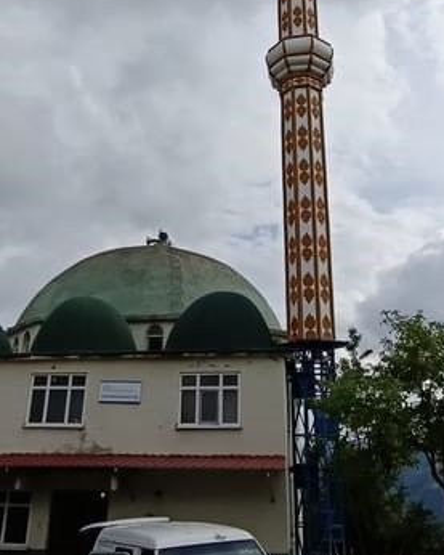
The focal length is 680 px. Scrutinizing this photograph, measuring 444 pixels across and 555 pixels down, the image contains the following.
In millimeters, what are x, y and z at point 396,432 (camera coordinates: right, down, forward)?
(3019, 2655, 11971)

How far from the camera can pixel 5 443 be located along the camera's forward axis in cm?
1694

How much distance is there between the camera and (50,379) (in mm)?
17488

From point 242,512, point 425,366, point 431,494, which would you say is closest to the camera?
point 425,366

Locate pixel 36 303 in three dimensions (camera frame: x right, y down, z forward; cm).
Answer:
(-717, 99, 2658)

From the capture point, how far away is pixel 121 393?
17095mm

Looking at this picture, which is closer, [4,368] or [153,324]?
[4,368]

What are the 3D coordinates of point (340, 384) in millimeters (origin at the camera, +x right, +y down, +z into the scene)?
(2215, 1973, 12877)

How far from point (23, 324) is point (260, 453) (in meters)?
13.3

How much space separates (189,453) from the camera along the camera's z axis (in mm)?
16368

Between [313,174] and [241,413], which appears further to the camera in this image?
[313,174]

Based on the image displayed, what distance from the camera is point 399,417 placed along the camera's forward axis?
39.7 feet

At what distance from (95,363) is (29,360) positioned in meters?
1.71

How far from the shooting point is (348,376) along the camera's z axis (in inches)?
515

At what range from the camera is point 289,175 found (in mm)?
23195

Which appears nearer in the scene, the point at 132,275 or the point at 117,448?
the point at 117,448

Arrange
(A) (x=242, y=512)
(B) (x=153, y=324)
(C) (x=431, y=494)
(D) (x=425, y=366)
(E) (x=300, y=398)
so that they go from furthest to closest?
(C) (x=431, y=494) > (B) (x=153, y=324) > (E) (x=300, y=398) > (A) (x=242, y=512) > (D) (x=425, y=366)

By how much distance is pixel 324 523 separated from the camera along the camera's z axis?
18.4 m

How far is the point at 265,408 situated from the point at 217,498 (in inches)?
90.4

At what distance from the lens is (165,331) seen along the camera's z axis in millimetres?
24002

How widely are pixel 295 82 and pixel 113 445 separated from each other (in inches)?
565

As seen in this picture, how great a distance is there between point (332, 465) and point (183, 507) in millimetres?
3836

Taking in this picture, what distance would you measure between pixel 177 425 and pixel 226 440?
1.25 metres
